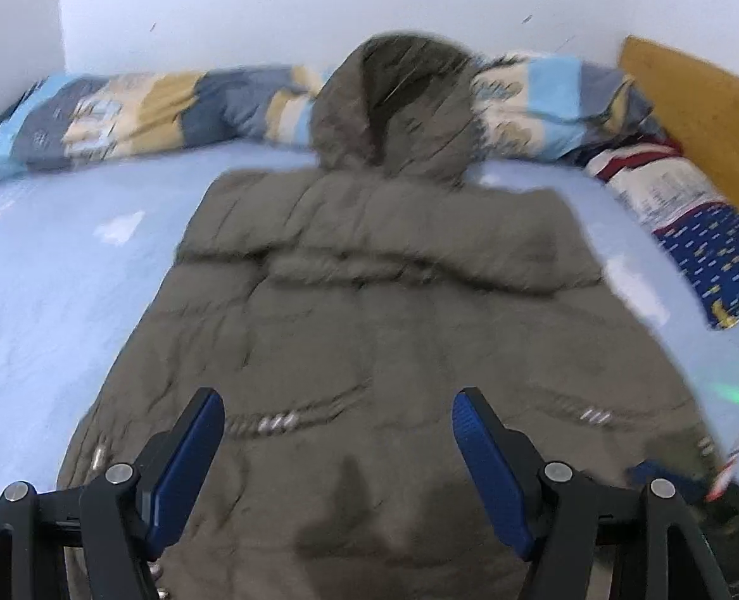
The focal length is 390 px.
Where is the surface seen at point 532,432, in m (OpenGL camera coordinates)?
(0.123, -0.099, -0.262)

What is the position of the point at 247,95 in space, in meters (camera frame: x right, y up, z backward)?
(-0.227, 0.393, -0.646)

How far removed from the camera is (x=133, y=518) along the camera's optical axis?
2.29 inches

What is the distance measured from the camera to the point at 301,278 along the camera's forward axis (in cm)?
34.7

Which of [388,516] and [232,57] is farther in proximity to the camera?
[232,57]

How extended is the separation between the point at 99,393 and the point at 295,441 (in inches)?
7.21

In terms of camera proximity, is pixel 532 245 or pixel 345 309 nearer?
pixel 345 309

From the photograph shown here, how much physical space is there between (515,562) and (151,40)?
1392mm

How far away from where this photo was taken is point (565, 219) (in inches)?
18.43

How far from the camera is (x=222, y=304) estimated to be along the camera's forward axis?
32.4cm

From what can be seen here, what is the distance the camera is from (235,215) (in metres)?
0.381

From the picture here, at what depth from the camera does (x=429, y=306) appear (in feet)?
1.161

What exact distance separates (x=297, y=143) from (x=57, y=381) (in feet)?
1.888

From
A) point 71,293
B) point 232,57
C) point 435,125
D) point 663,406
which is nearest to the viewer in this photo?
point 663,406

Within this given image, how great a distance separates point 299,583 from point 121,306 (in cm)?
32.0

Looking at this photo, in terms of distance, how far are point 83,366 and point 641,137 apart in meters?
1.188

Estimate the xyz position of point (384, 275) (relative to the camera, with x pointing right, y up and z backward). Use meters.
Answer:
(0.014, 0.023, -0.362)

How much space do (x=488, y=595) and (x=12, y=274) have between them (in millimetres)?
624

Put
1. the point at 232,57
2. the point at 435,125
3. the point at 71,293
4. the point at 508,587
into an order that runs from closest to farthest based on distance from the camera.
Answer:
the point at 508,587 → the point at 71,293 → the point at 435,125 → the point at 232,57

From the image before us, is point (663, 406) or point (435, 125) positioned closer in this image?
point (663, 406)

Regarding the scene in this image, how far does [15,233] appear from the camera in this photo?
1.420ft

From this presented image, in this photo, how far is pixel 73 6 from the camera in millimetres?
694

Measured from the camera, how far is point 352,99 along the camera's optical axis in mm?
511
